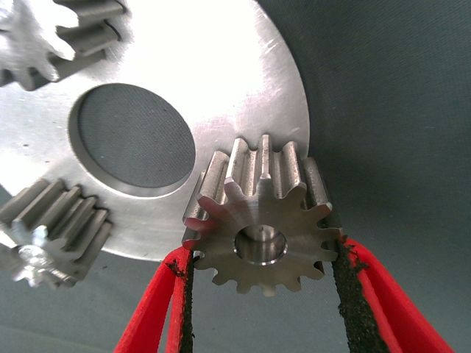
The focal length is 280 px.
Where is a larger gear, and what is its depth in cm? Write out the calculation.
Position in the image: (257, 206)
Endpoints: (184, 246), (324, 192)
Span in the image = sqrt((324 - 184)^2 + (246 - 192)^2) = 150 px
Actual span: about 4.4 cm
Distance = focal length * actual span / span in the image = 280 * 4.4 / 150 = 8.2 cm
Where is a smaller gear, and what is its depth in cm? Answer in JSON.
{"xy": [57, 231], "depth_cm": 10.5}
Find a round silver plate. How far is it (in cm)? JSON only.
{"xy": [215, 56], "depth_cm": 8.9}
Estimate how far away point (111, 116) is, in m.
0.108
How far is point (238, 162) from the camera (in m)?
0.084
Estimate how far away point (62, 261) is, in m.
0.109
